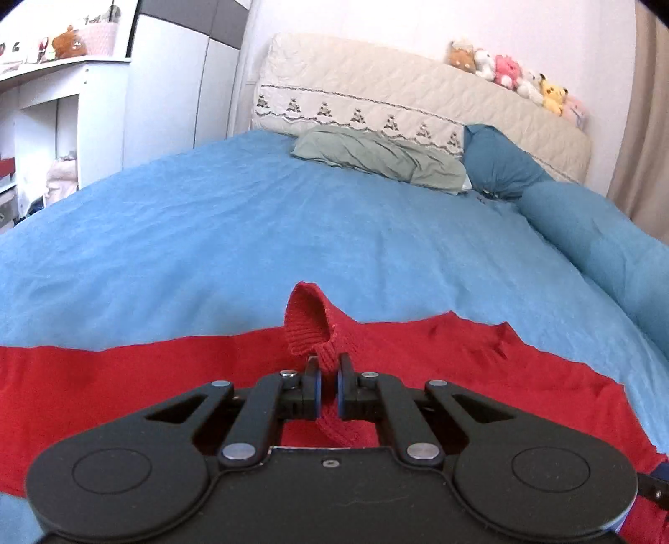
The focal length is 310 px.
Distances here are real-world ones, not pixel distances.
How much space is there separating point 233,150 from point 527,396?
97.0 centimetres

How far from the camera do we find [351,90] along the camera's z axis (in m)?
1.276

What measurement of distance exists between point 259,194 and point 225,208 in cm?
12.0

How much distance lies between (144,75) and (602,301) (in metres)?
1.386

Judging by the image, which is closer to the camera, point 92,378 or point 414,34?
point 92,378

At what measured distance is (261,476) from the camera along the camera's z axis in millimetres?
54

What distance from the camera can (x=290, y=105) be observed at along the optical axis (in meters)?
1.318

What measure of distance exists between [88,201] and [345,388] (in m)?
0.549

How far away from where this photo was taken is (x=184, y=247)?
0.358 metres

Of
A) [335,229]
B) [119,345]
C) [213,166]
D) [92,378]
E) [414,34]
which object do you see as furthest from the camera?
[414,34]

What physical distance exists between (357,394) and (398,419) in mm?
28

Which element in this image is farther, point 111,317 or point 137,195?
point 137,195

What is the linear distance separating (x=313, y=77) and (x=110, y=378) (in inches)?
60.77

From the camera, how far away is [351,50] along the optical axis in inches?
47.01

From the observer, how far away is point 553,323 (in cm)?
40.4

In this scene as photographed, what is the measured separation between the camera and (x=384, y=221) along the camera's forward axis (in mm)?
606

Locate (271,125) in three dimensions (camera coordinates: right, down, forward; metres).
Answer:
(-0.304, -0.814, 1.359)

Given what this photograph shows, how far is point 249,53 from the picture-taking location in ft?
4.141

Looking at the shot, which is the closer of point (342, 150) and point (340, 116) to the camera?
point (342, 150)

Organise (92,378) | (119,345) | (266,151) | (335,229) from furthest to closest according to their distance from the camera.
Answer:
(266,151) → (335,229) → (119,345) → (92,378)

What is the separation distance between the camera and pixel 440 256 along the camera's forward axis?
51.8cm

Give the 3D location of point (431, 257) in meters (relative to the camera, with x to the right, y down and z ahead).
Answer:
(0.162, -0.057, 0.504)

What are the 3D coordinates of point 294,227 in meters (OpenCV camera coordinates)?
(-0.062, -0.102, 0.485)
